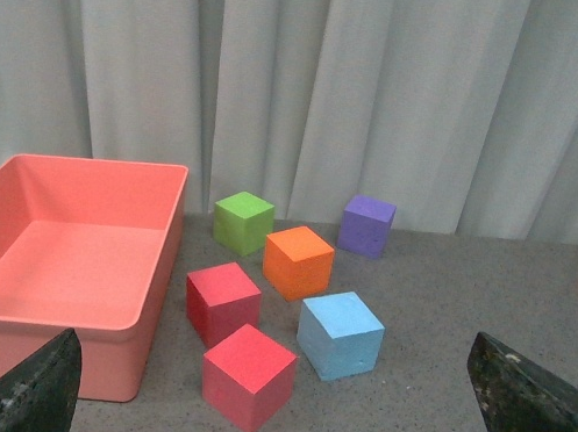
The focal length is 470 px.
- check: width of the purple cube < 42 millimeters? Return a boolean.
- false
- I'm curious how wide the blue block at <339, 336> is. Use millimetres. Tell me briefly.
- The width of the blue block at <339, 336> is 88 millimeters.
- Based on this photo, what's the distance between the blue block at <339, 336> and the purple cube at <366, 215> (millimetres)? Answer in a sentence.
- The straight-line distance between the blue block at <339, 336> and the purple cube at <366, 215> is 255 millimeters.
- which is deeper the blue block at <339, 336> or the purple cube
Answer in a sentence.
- Of the blue block at <339, 336> and the purple cube, the more remote from the camera is the purple cube.
